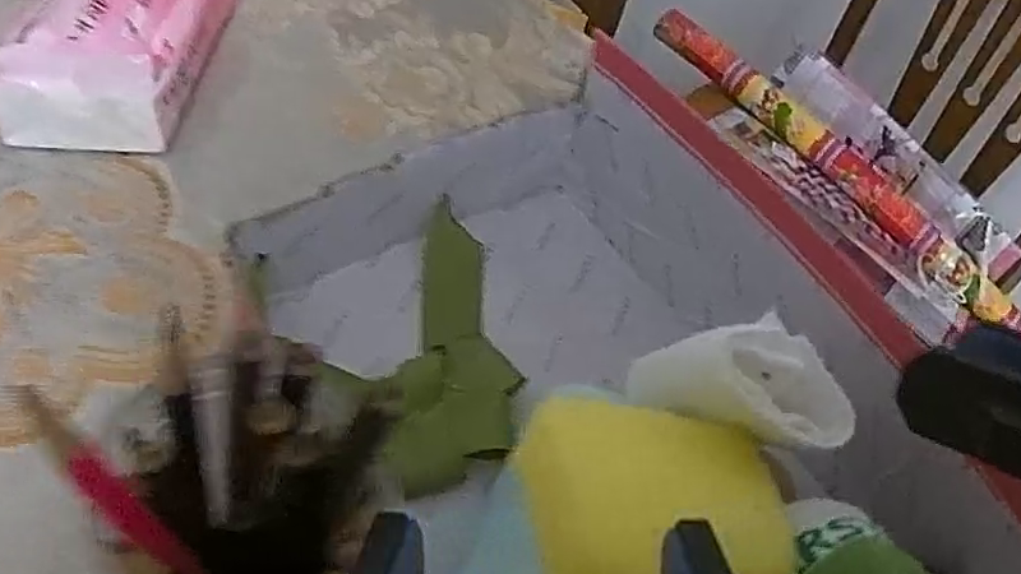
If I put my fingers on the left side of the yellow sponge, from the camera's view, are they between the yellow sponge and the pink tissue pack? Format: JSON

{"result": "yes"}

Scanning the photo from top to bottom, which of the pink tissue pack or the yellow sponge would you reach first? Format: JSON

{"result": "the pink tissue pack"}

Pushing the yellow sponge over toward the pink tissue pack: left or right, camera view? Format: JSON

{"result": "left"}

